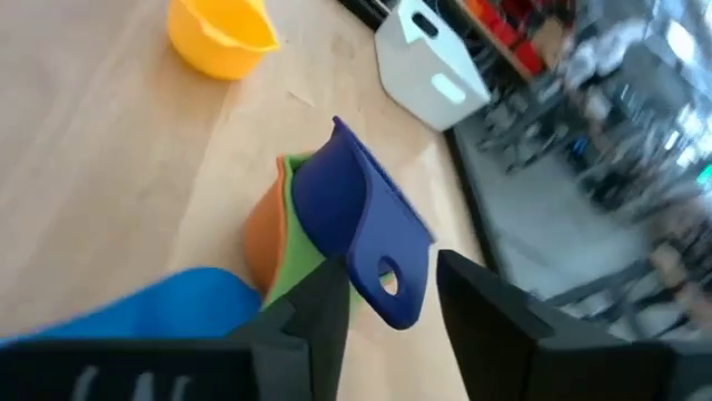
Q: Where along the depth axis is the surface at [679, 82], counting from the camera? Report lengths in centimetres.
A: 314.6 centimetres
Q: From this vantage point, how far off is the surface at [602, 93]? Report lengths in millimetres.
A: 3242 millimetres
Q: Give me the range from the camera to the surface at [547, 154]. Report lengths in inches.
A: 143.8 inches
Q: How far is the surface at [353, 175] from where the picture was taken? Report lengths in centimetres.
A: 13.5 centimetres
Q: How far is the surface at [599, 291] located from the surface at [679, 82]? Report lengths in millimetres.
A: 2267 millimetres
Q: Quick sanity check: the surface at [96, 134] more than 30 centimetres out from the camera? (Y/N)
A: N
